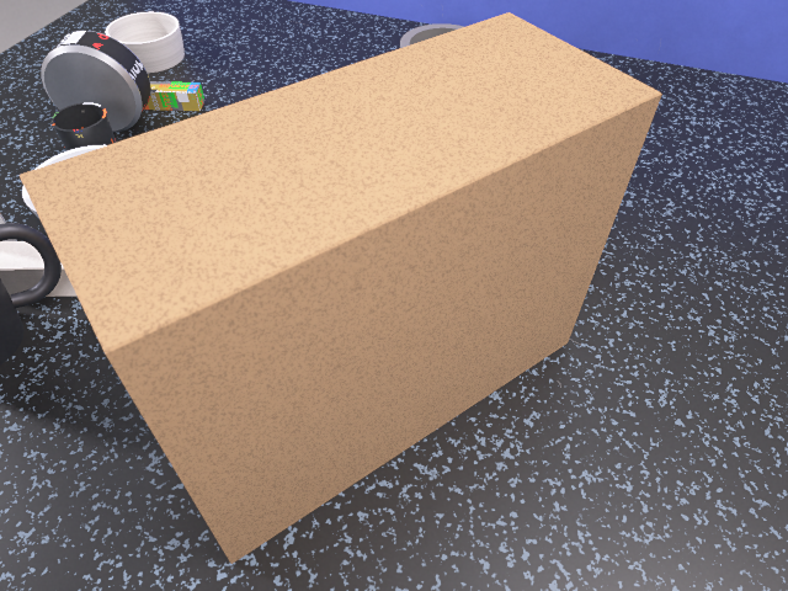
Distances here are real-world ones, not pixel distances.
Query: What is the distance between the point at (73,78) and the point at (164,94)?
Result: 8.1 centimetres.
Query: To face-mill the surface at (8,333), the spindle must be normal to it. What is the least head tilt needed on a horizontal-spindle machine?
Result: 7°.
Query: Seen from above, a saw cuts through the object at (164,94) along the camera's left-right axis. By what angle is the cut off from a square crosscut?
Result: 89°.
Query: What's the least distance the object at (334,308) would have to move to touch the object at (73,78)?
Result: 29.7 centimetres.
